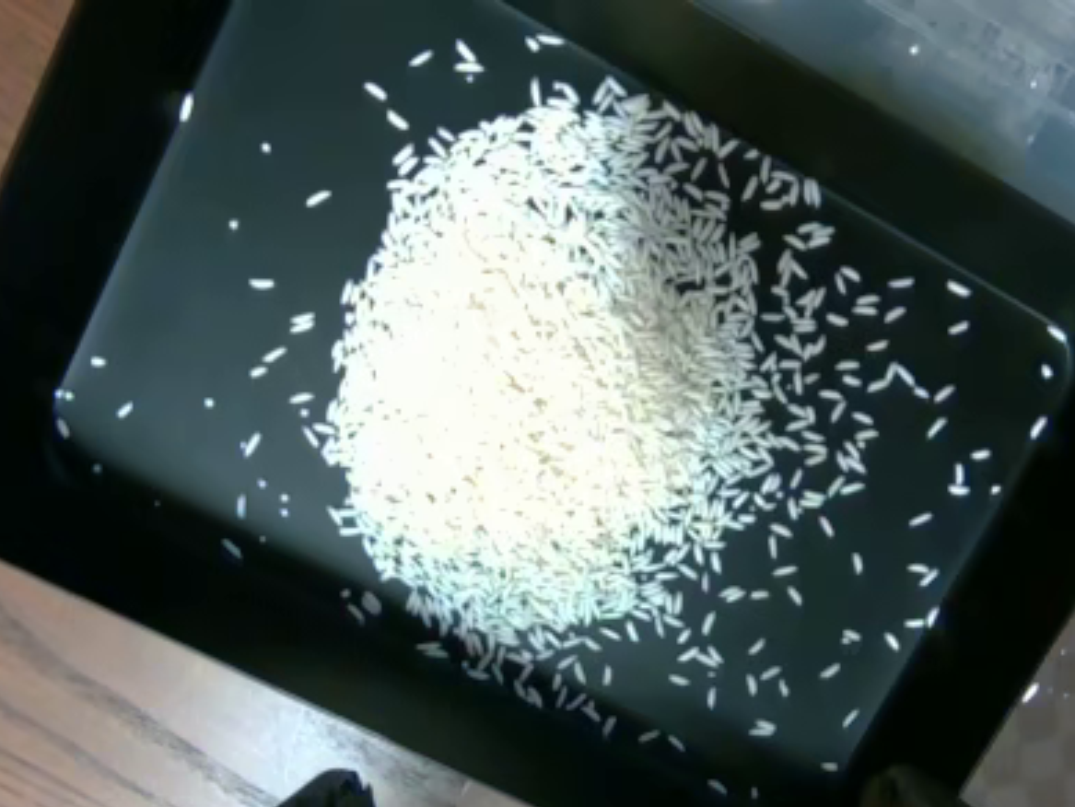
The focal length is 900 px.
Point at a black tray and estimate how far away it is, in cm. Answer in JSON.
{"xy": [98, 507], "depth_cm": 24.7}
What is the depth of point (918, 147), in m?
0.215
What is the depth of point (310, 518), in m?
0.252
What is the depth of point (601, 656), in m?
0.263
